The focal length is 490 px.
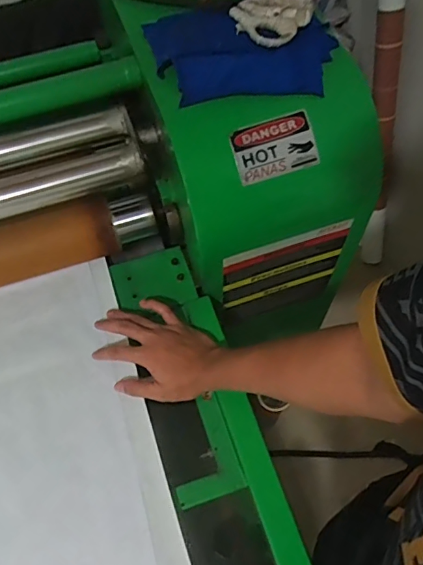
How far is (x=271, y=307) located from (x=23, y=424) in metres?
0.515

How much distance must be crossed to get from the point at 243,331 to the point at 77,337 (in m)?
0.417

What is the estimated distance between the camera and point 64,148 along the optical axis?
2.272 feet

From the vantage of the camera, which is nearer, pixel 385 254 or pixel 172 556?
pixel 172 556

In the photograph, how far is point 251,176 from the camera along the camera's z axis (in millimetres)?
620

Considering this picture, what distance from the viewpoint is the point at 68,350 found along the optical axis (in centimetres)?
71.0

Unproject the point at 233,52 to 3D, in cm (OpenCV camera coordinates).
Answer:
(2.9, -29.9, 64.5)

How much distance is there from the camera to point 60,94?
70.1 cm

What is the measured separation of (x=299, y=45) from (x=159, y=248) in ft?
1.180

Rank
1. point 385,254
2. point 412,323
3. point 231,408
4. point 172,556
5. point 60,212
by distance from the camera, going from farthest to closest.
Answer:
point 385,254
point 60,212
point 231,408
point 172,556
point 412,323

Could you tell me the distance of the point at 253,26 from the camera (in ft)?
2.099

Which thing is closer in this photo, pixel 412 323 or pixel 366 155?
pixel 412 323

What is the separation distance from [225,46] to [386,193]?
99.8 centimetres

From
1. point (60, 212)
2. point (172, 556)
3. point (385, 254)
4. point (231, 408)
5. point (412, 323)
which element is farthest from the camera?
point (385, 254)

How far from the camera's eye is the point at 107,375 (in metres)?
0.692

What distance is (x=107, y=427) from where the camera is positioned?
658mm

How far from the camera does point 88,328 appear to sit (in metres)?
0.728

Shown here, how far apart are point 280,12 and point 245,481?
61.1 centimetres

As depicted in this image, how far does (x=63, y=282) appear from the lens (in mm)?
757

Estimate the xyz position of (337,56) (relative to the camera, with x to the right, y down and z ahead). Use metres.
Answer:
(0.159, -0.285, 0.628)

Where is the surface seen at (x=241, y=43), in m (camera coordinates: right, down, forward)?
(0.038, -0.312, 0.648)

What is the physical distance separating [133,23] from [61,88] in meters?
0.133

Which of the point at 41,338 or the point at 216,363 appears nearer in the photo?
the point at 216,363
